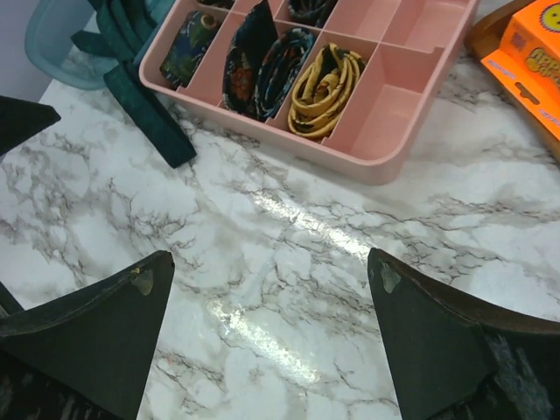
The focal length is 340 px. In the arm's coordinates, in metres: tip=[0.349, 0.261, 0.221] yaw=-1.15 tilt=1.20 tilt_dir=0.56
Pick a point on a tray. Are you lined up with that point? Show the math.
Tray: at (385, 166)
Spot straight below the gripper: (346, 290)
Error right in the image ≈ 0.049 m
Error up in the image ≈ 0.091 m
Image right, in the arm's axes = (cos(yaw), sin(yaw)) = (cos(-1.15), sin(-1.15)) = (0.408, -0.913)
Image up, in the arm's axes = (-sin(yaw), cos(yaw)) = (0.913, 0.408)
Move = error right × image right + error up × image up = 0.049 × (0.408, -0.913) + 0.091 × (0.913, 0.408) = (0.103, -0.008) m
New position = tip + move = (0.349, 0.261) + (0.103, -0.008) = (0.452, 0.253) m
Length of the move = √(0.103² + (-0.008)²) = 0.103 m
Lined up (within 0.02 m)? 0.103 ≥ 0.02, so no
